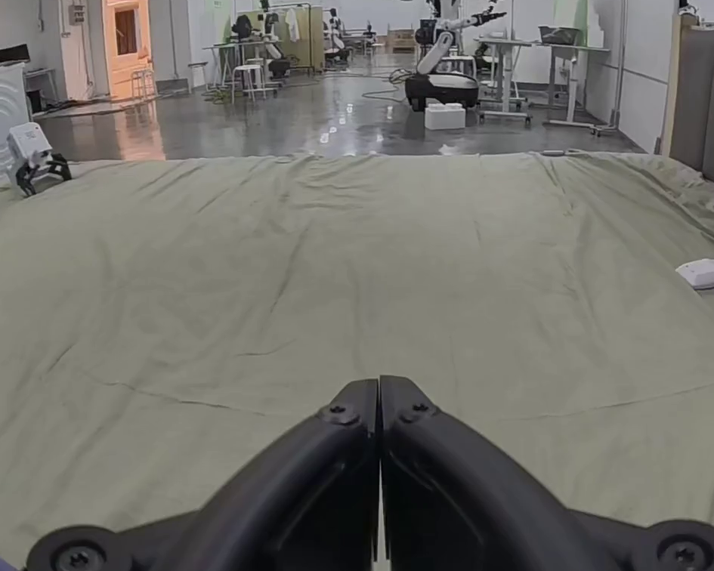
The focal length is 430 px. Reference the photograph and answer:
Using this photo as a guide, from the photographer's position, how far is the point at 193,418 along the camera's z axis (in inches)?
13.97

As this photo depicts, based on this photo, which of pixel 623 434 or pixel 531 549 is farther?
pixel 623 434

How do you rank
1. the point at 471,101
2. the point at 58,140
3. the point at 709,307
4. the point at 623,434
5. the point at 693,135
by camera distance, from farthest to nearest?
1. the point at 58,140
2. the point at 471,101
3. the point at 693,135
4. the point at 709,307
5. the point at 623,434

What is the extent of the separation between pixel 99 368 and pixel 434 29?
4064 mm

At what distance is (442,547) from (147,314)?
1.590 ft

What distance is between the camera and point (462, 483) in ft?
0.227

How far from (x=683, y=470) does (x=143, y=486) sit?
0.416 m

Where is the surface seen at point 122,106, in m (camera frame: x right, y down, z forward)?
(-3.528, -2.454, 5.350)

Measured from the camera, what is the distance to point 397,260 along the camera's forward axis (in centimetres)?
57.4

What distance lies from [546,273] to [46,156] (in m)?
1.192

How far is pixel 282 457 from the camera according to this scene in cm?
7.6

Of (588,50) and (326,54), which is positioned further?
(326,54)

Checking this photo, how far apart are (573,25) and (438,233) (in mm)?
3529

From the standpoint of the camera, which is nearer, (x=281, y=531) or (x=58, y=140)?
(x=281, y=531)

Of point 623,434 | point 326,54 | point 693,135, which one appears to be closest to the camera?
point 623,434

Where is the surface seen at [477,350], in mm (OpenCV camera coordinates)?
(118, 67, 418)

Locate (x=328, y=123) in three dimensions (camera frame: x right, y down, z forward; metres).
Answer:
(-0.277, -1.470, 3.728)

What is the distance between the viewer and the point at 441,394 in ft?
1.224

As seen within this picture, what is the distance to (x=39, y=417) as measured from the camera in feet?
1.100

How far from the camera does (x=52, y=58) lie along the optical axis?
5.351m

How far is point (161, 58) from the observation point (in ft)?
19.407

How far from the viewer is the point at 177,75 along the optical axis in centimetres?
600.5

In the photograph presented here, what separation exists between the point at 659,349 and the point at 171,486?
466 mm
